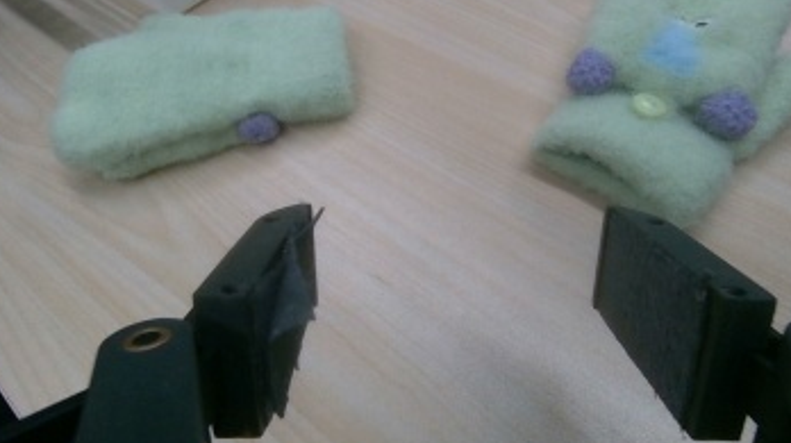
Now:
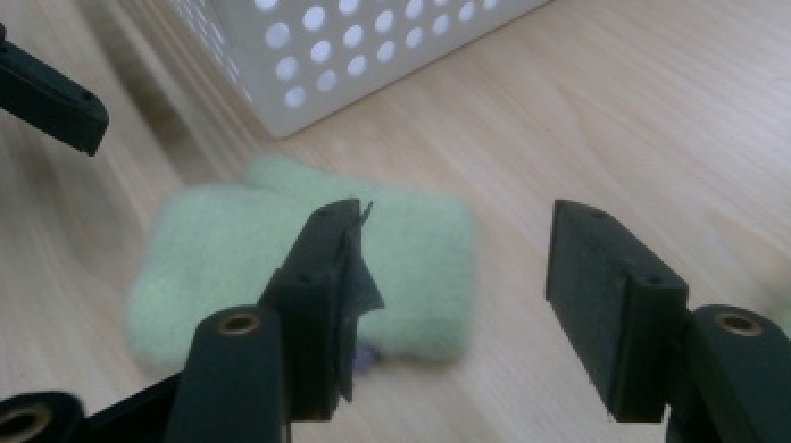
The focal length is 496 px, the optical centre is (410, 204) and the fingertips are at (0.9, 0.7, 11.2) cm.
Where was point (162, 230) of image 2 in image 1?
[69, 69]
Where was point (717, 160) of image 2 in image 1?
out of view
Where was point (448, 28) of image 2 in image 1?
out of view
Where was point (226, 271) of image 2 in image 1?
[133, 81]
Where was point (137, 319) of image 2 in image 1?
[61, 129]
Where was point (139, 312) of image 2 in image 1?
[62, 125]
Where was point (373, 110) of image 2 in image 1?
out of view
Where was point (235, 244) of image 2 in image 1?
[138, 63]
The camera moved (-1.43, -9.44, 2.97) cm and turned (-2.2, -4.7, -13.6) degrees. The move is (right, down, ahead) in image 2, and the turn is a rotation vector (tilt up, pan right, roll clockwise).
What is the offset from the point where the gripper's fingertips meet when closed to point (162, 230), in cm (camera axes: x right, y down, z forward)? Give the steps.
Match in image 1: (69, 69)
Lens distortion: small
With the camera's turn undone = (69, 69) rotated by (2.2, 4.7, 13.6) degrees = (163, -14)
Disparity in y = -14 − 230 = -244 px
Pixels from centre = -14 − 204 = -218 px
Depth = (focal length × move down − pixels from centre × move ahead) / disparity = (496 × (-9.44) − (-218) × 2.97) / (-244) = (-4682.24 − (-647.46)) / (-244) = -4034.78 / (-244) = 16.5 cm
Right of the camera = (x − centre x) × depth / focal length = (162 − 410) × 16.5 / 496 = -8.2 cm
Down from the camera = (y − centre y) × depth / focal length = (230 − 204) × 16.5 / 496 = 0.9 cm
Offset = (right, down, depth) − fingertips = (-8.2, 0.9, 16.5) − (0.9, 0.7, 11.2) = (-9.1, 0.2, 5.3) cm
Is that point where the fingertips would close? no
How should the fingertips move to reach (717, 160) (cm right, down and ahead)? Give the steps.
Match in image 1: out of view, so can't triangulate
Depth ≈ 20.4 cm
Right of the camera = (x − centre x) × depth / focal length = (717 − 410) × 20.4 / 496 = 12.6 cm
Down from the camera = (y − centre y) × depth / focal length = (160 − 204) × 20.4 / 496 = -1.8 cm
Offset = (right, down, depth) − fingertips = (12.6, -1.8, 20.4) − (0.9, 0.7, 11.2) = (11.7, -2.5, 9.2) cm
Is that point where the fingertips would close? no
